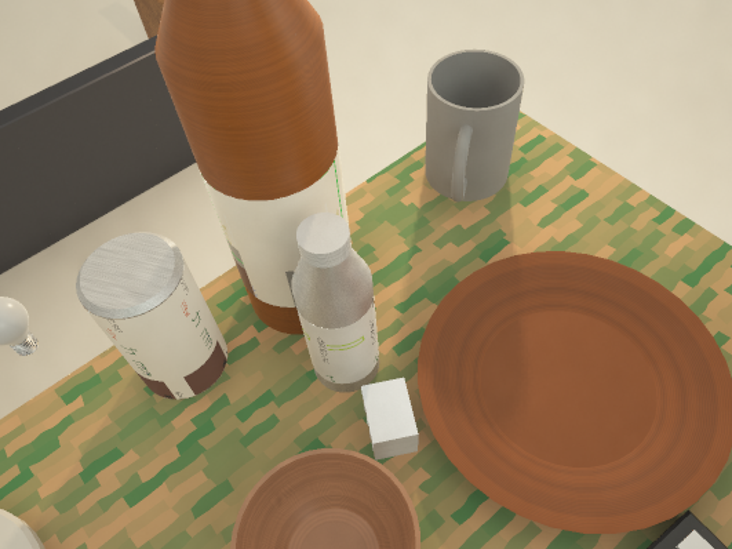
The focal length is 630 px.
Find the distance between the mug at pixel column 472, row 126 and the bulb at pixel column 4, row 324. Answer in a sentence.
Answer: The real-world distance between the mug at pixel column 472, row 126 and the bulb at pixel column 4, row 324 is approximately 0.352 m.
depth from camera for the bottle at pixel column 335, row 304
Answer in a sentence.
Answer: Measured from the camera, the bottle at pixel column 335, row 304 is 0.371 m away.
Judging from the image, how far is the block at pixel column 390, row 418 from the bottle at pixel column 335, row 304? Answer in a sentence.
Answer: The block at pixel column 390, row 418 and the bottle at pixel column 335, row 304 sit about 0.096 m from each other.
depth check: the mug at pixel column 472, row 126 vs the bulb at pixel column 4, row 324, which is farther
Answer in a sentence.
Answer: Checking the mug at pixel column 472, row 126 against the bulb at pixel column 4, row 324, the farther from the camera turns out to be the mug.
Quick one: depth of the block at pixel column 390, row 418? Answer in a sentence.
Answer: The image puts the block at pixel column 390, row 418 at a depth of 0.415 m.
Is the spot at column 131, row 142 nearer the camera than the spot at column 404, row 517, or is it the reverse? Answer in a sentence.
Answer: Looking at the spot at column 131, row 142 and the spot at column 404, row 517, what sits nearer the lens is the spot at column 404, row 517.
